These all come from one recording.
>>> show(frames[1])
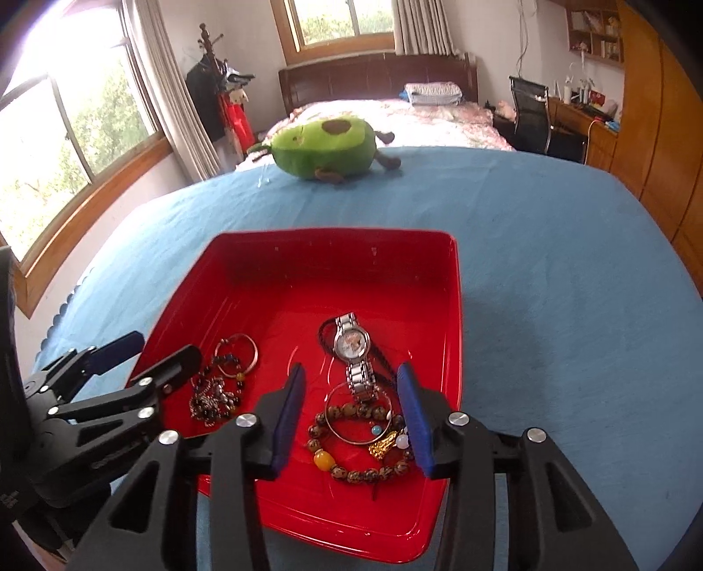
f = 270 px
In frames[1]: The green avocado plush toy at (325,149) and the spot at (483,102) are 253 centimetres apart.
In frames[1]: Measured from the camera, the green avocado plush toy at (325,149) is 38 centimetres away.
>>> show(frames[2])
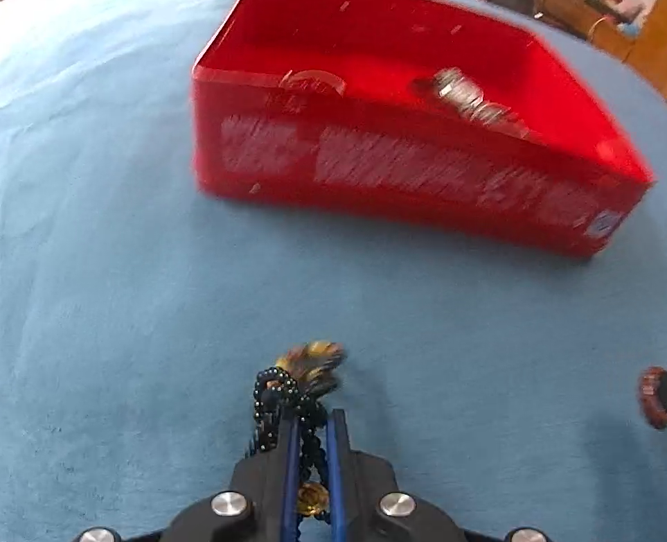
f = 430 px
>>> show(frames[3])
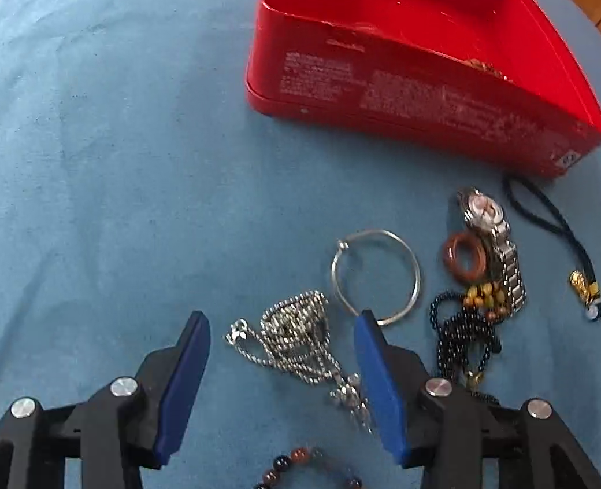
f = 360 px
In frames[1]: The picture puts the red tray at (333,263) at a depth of 27 centimetres.
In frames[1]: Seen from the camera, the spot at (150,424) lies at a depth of 8 centimetres.
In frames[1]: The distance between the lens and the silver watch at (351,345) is 22 centimetres.
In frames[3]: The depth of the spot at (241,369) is 15 centimetres.
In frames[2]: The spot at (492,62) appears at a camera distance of 35 centimetres.
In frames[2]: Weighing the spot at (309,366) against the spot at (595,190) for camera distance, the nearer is the spot at (309,366).
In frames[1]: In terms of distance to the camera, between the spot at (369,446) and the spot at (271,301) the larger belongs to the spot at (271,301).
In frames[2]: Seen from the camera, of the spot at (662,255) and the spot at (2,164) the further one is the spot at (662,255).
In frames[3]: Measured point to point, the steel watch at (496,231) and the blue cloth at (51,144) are 26 centimetres apart.
